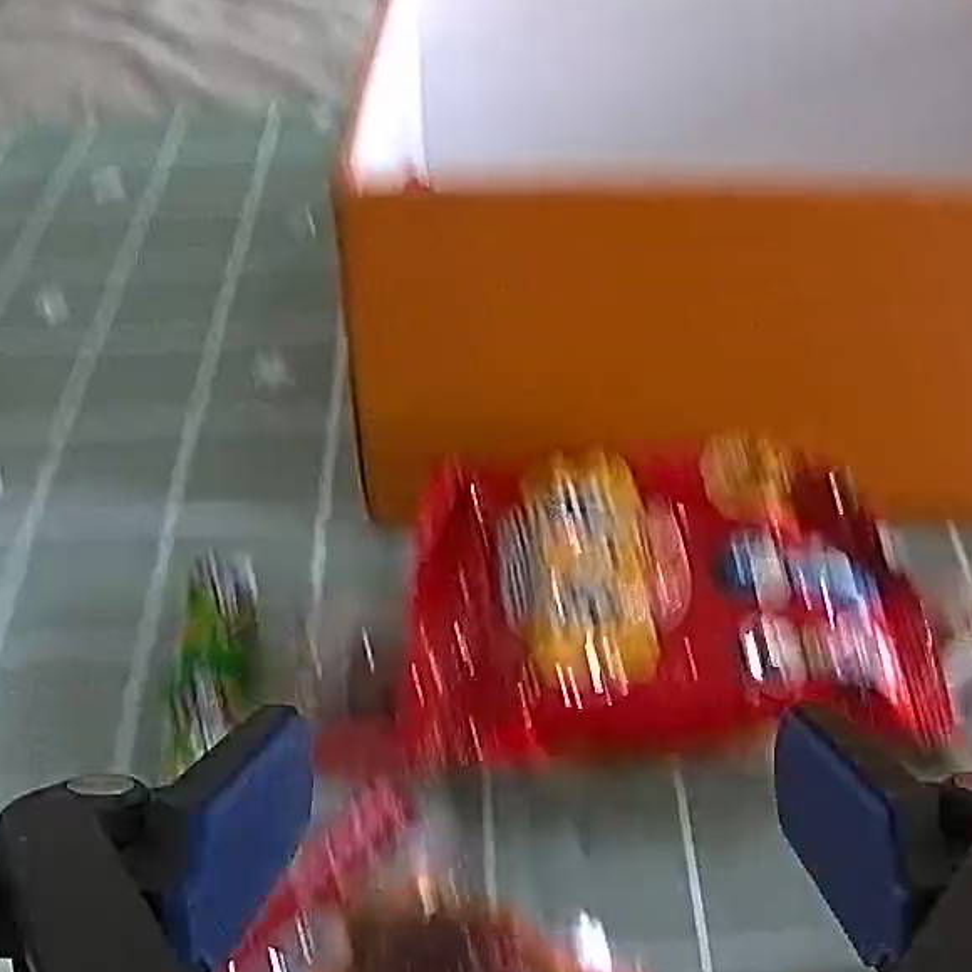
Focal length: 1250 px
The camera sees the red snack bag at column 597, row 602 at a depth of 28.0 centimeters.
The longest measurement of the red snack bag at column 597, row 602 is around 11.7 centimeters.
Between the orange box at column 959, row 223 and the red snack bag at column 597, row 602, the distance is 12.5 centimeters.
